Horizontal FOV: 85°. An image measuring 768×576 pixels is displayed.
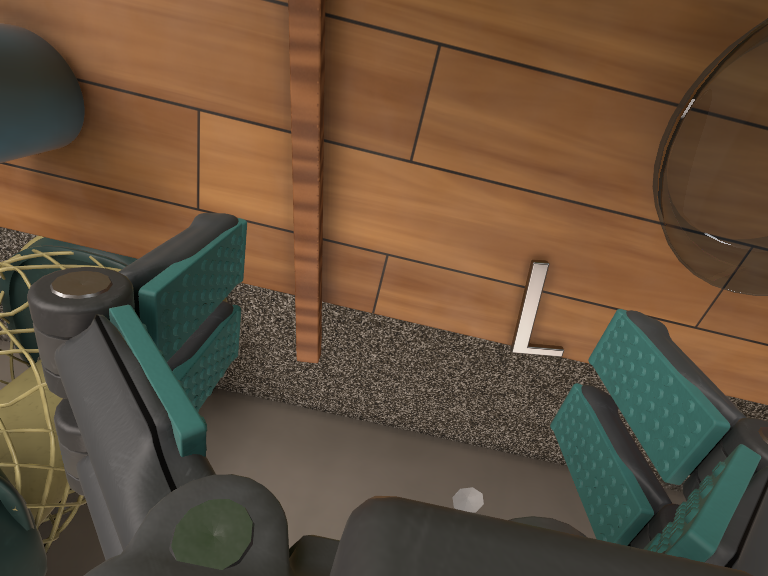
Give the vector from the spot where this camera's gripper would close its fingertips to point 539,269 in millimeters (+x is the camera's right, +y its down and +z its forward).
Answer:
(135, -32, 254)

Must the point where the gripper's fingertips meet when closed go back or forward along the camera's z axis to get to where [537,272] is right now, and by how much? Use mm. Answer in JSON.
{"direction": "forward", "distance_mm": 255}

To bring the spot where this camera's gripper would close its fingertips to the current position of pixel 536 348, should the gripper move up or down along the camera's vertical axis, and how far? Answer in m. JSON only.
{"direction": "down", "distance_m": 0.048}

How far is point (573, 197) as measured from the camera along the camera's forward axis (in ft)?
1.192

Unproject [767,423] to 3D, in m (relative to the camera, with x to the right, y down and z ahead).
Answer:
(0.080, 0.028, 0.087)

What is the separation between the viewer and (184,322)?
96 mm

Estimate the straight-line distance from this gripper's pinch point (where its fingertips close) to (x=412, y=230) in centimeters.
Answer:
26.4

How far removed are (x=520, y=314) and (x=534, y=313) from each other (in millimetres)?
13

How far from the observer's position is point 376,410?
147.0 centimetres

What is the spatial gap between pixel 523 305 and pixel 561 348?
69 millimetres

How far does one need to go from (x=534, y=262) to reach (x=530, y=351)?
0.101 meters

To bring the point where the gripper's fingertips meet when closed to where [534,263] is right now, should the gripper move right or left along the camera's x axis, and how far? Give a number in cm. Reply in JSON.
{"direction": "right", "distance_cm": 13.0}

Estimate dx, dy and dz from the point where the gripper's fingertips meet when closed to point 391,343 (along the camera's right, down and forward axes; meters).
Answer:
(0.014, 0.163, 1.195)

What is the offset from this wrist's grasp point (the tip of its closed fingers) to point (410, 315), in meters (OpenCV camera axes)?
(0.018, 0.014, 0.298)

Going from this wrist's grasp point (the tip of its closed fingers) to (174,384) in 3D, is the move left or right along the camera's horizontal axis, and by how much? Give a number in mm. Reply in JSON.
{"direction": "left", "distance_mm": 41}

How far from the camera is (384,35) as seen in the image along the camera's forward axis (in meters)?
0.318

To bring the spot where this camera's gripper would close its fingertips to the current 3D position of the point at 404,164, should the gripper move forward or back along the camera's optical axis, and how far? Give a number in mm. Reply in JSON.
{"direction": "forward", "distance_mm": 226}

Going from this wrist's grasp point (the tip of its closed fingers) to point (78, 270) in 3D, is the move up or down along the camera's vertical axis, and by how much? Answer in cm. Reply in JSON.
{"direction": "up", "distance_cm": 1.8}

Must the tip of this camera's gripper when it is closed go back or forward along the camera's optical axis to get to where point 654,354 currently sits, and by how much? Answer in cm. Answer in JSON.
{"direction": "back", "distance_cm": 2.9}

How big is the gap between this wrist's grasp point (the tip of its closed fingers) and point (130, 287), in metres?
0.082
